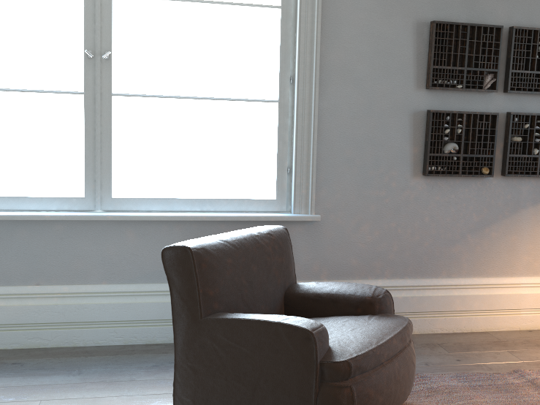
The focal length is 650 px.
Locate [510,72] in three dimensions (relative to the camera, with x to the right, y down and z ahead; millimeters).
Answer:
(1529, -825, 4045)

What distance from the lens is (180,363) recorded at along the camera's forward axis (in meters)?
2.75

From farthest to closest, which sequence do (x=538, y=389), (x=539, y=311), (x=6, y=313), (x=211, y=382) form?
(x=539, y=311)
(x=6, y=313)
(x=538, y=389)
(x=211, y=382)

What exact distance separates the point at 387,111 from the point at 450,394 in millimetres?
1757

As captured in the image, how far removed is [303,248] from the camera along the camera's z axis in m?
4.02

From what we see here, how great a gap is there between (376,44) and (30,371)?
2.69 m

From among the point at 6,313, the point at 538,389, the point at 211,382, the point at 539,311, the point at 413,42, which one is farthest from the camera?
the point at 539,311

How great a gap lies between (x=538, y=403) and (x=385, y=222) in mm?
1452

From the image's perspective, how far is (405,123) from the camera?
13.2ft

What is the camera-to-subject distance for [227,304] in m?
2.80

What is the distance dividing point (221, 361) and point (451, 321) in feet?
6.86

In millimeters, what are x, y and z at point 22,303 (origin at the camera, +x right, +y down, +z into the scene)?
(-1403, 570, 3762)

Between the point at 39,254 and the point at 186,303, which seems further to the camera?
the point at 39,254

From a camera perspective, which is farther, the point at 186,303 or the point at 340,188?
the point at 340,188

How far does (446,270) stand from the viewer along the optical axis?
419 centimetres

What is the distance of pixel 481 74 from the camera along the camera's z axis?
4050mm

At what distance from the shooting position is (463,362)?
3645 mm

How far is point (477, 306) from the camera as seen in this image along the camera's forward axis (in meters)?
4.21

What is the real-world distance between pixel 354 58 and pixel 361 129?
16.9 inches

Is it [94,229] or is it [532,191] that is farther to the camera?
[532,191]

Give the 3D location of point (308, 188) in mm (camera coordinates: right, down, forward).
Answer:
(238, -87, 3959)

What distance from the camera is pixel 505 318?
13.9 ft

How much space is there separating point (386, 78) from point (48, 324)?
248cm
